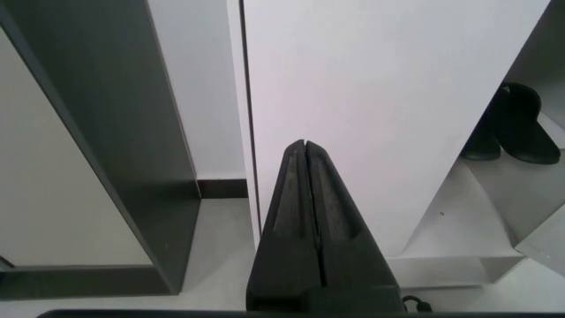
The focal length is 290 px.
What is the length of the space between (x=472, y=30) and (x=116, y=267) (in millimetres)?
602

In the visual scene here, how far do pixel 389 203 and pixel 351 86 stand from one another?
20.1cm

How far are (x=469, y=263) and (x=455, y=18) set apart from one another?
1.833 feet

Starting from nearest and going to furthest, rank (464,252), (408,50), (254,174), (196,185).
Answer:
(408,50) → (254,174) → (464,252) → (196,185)

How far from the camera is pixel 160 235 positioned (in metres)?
0.51

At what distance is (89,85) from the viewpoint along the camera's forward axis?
0.32 m

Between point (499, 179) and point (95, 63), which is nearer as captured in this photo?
point (95, 63)

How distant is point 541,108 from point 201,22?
590 mm

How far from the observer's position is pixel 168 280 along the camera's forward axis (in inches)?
21.56

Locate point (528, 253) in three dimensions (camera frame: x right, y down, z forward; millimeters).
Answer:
(438, 161, 507)

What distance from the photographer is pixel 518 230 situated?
0.52 meters

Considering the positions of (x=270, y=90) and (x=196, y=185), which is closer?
(x=270, y=90)

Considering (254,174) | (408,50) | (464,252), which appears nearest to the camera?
(408,50)

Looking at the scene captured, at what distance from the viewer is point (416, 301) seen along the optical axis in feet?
1.95

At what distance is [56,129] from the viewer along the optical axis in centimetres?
30.1

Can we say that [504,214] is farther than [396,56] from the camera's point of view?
Yes

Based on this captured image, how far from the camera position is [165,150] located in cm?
54.0

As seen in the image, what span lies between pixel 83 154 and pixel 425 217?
581 mm

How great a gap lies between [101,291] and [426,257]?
647mm

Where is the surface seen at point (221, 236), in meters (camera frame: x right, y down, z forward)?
(-0.147, 0.177, 0.700)

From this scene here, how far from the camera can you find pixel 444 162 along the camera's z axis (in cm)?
34.8

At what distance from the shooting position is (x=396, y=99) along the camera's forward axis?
28.4 cm

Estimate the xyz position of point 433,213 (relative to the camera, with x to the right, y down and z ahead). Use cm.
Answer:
(30.5, 10.0, 57.6)
